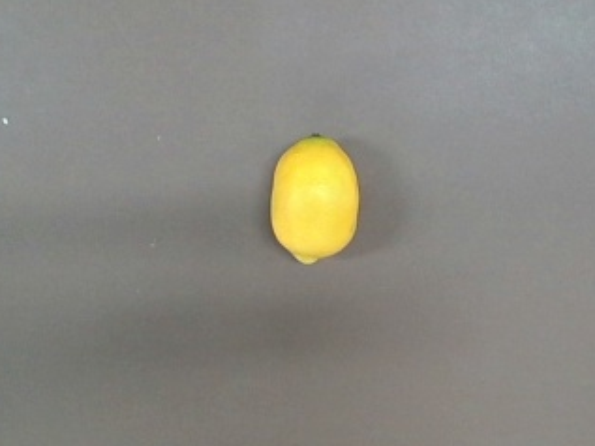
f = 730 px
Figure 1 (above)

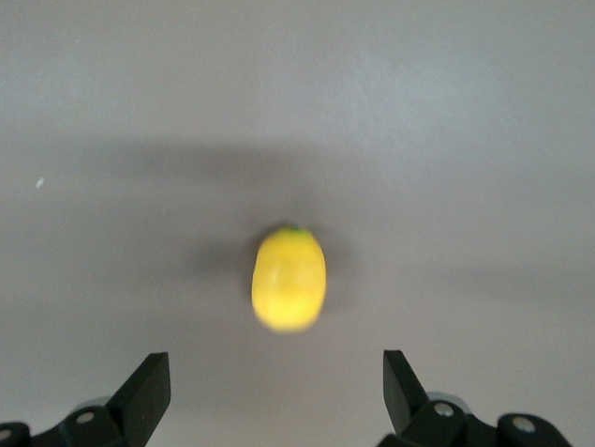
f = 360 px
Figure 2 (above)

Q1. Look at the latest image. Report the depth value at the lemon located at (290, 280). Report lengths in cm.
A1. That's 27.7 cm.

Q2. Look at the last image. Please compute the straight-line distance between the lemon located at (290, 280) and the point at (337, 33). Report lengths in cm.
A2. Somewhere around 19.9 cm.

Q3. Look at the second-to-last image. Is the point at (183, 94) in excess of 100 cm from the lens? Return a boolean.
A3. False

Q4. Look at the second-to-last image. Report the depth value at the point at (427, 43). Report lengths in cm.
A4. It's 52.1 cm away.

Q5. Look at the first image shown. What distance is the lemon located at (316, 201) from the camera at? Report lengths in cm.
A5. Maybe 49.0 cm.

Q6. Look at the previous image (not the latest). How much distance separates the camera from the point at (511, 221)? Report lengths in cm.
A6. That's 53.3 cm.

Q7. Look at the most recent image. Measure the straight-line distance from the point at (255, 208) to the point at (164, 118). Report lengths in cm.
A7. I get 10.9 cm.

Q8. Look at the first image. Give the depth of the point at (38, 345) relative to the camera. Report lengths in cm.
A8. It's about 61.0 cm away.

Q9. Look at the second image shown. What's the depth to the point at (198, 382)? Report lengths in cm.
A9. The depth is 37.8 cm.

